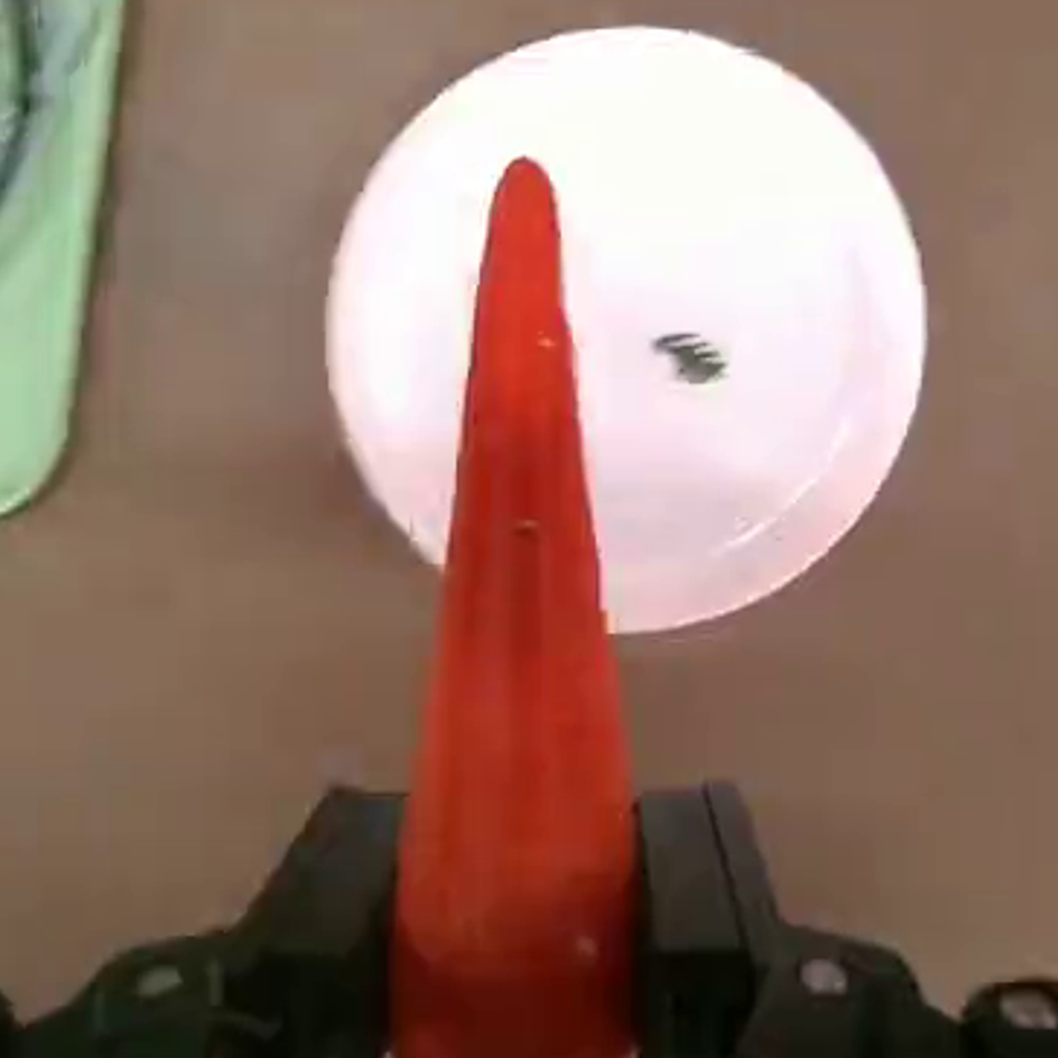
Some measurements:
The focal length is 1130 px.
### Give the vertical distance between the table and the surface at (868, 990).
The surface at (868, 990) is 0.268 m above the table.

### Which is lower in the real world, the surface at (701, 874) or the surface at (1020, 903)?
The one that's lower is the surface at (1020, 903).

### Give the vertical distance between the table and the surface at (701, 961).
The surface at (701, 961) is 0.260 m above the table.

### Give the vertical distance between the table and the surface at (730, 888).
The surface at (730, 888) is 0.251 m above the table.

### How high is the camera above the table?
The lens's height over the table is 0.355 m.

